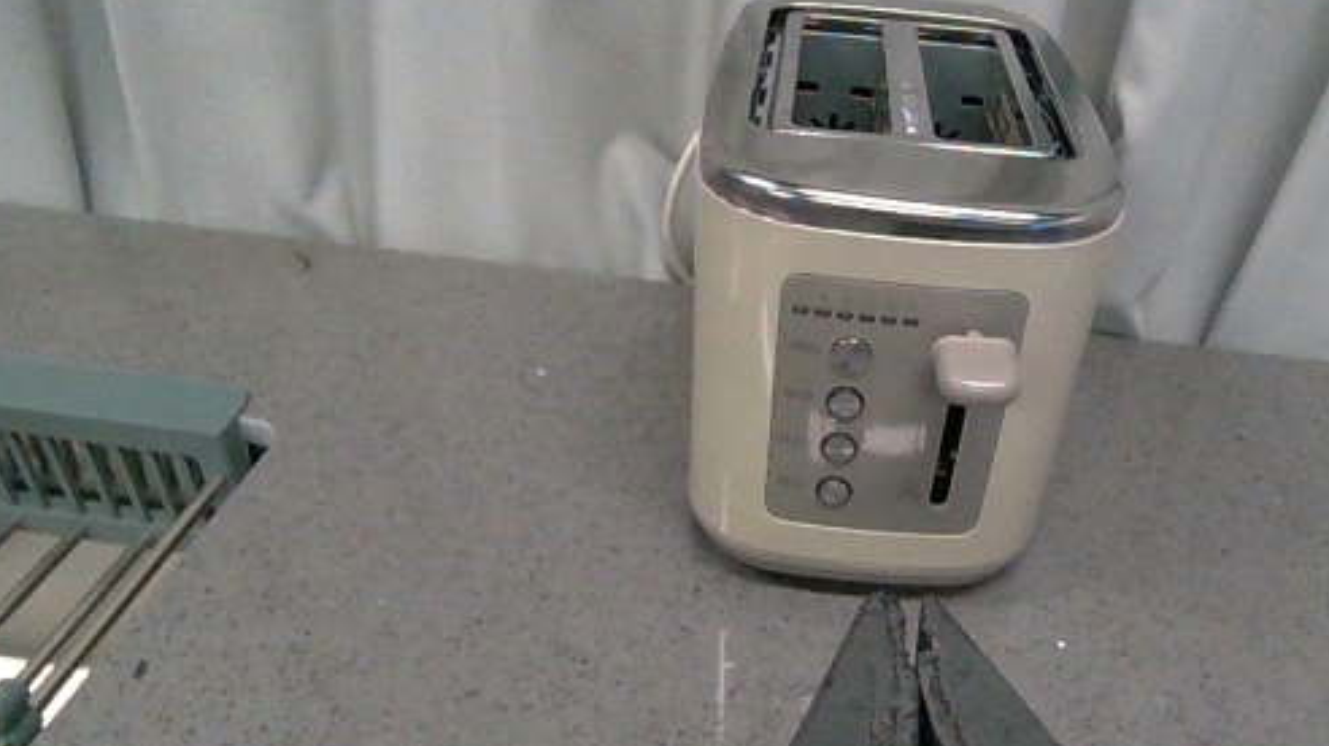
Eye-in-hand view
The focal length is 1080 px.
What does the toaster seen at (900, 195) measure across? Tell me briefly. Answer: The toaster seen at (900, 195): about 14.2 cm.
What's the depth to the toaster seen at (900, 195)? Tell me briefly. Answer: Somewhere near 34.8 cm.
